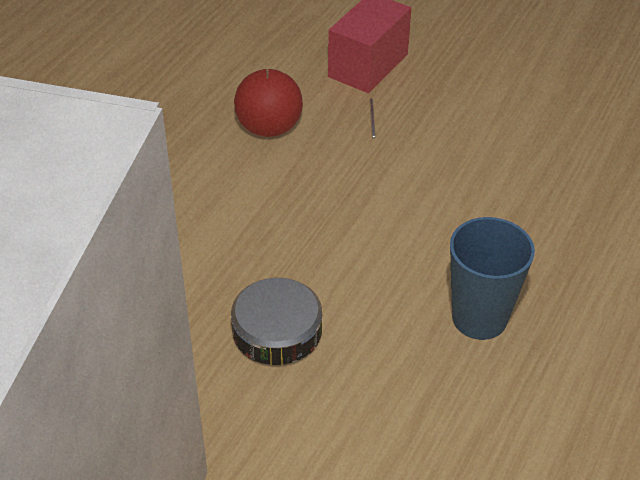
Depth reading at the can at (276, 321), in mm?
1002
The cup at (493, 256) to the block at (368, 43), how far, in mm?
338
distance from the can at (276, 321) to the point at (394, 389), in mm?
124
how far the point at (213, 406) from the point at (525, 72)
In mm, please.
598
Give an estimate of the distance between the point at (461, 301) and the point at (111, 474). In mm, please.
427
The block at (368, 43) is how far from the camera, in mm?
1243
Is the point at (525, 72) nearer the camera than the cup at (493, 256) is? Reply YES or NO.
NO
